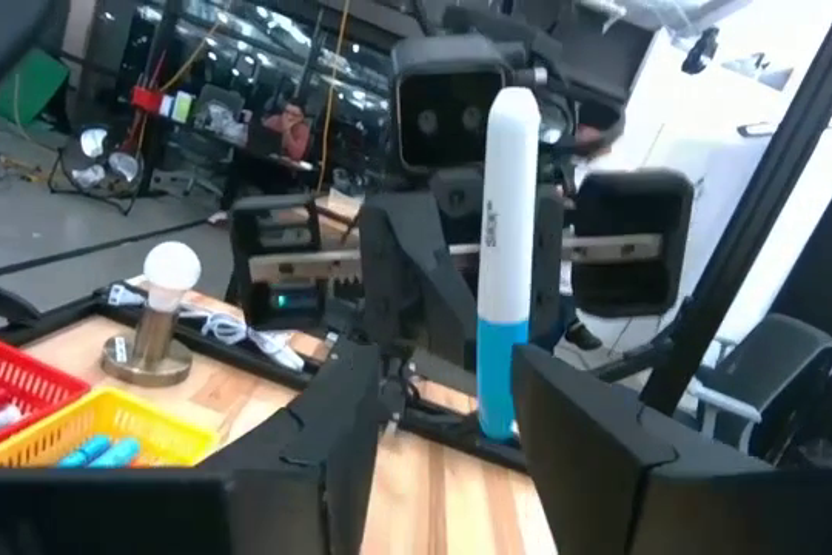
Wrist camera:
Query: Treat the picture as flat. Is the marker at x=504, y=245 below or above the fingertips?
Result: above
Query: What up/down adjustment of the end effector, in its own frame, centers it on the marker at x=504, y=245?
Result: up: 0.023 m
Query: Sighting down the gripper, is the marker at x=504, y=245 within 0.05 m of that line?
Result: yes
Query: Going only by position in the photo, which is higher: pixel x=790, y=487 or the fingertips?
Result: the fingertips
